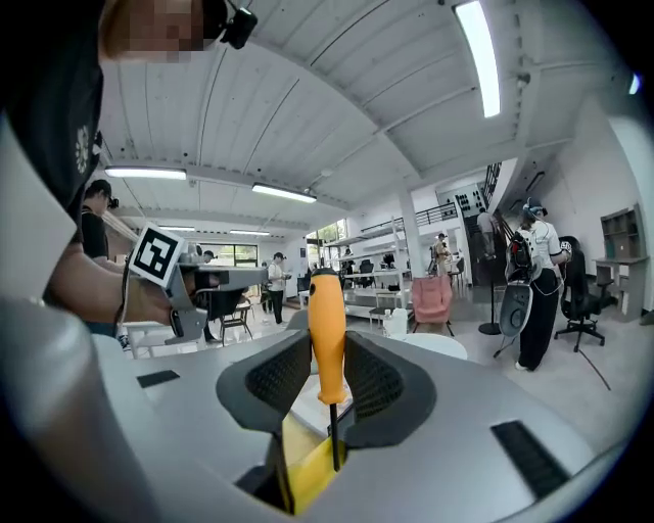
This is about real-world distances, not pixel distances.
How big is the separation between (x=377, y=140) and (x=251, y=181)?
216.7cm

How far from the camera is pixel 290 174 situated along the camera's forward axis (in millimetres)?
2600

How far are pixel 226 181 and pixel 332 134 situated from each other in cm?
183.3

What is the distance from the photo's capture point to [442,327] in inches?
83.44

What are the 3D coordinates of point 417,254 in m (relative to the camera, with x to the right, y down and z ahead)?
(1.689, -0.058, 2.733)

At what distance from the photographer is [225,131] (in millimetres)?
1413

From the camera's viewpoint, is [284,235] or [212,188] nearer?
[212,188]

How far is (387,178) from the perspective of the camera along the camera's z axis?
290.5 centimetres

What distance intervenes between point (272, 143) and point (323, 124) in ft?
2.47

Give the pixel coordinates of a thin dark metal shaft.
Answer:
[334, 433]

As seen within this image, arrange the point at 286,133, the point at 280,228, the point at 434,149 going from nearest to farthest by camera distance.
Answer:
1. the point at 286,133
2. the point at 434,149
3. the point at 280,228

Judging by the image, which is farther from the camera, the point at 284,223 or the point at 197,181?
the point at 284,223

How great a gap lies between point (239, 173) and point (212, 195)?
1089 mm

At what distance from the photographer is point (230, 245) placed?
5.21 meters

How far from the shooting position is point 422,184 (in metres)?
2.62

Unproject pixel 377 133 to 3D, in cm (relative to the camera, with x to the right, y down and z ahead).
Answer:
(57.6, -146.5, 150.4)

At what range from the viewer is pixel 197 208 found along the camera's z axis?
10.394 ft

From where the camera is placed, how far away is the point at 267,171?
2402 millimetres
